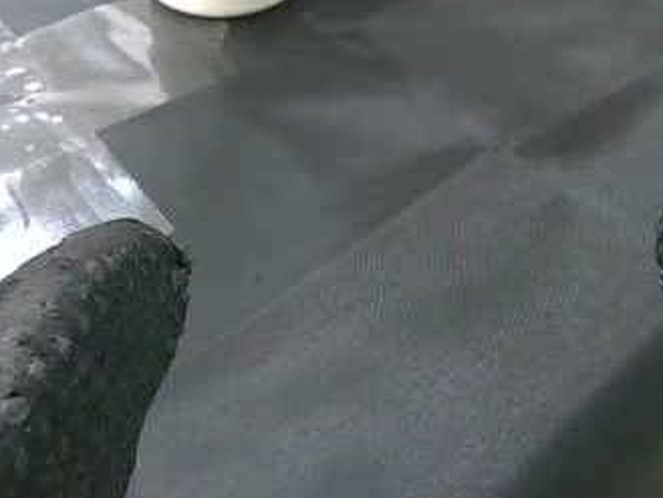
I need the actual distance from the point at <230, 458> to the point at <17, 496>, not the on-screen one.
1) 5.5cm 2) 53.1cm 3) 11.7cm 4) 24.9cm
3
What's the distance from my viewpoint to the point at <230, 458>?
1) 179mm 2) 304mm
1
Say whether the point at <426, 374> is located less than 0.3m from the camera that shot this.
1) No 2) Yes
2
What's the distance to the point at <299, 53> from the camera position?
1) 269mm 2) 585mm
1
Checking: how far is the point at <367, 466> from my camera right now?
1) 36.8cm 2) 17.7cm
2
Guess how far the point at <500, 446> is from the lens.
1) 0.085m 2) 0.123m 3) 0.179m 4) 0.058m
3
